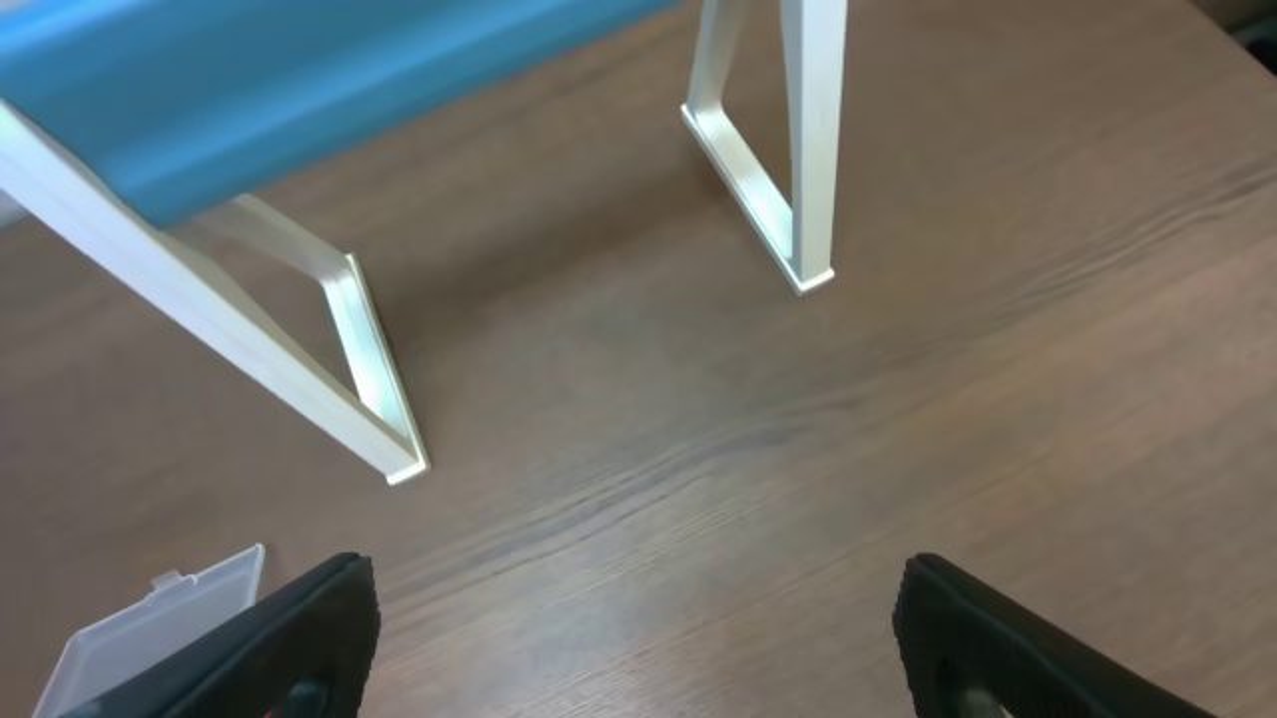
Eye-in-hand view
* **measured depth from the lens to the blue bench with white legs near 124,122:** 20.7 cm.
